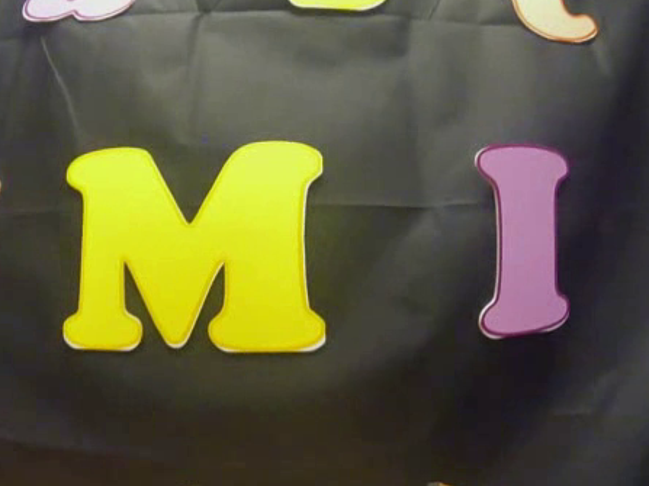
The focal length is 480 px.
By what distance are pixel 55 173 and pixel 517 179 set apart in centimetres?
68.0

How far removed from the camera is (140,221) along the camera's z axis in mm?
592

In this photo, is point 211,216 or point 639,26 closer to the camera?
point 211,216

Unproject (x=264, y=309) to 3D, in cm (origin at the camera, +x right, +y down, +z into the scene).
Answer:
(-7.6, 9.6, 58.1)

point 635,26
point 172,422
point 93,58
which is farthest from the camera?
point 635,26

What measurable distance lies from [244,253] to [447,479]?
0.481m

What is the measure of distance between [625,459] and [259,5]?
3.578 feet

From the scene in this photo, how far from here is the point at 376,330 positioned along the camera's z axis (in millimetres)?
587

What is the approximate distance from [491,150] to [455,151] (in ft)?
0.187

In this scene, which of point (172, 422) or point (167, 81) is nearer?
point (172, 422)

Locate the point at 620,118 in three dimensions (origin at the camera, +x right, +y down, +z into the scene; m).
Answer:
(0.537, -0.272, 0.696)

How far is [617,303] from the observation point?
63.0 cm

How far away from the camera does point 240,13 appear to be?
687mm

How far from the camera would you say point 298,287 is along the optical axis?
588mm

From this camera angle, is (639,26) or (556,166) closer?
(556,166)

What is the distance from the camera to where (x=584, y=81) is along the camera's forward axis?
0.707 meters

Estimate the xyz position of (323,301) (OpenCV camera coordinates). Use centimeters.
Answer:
(-0.2, 8.4, 59.0)

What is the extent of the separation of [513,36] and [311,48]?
374 mm

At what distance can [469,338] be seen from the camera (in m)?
0.596

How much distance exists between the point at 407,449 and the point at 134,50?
811mm

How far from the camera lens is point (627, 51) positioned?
2.422 ft

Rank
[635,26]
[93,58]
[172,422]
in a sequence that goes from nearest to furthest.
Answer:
1. [172,422]
2. [93,58]
3. [635,26]

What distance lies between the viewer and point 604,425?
0.603m
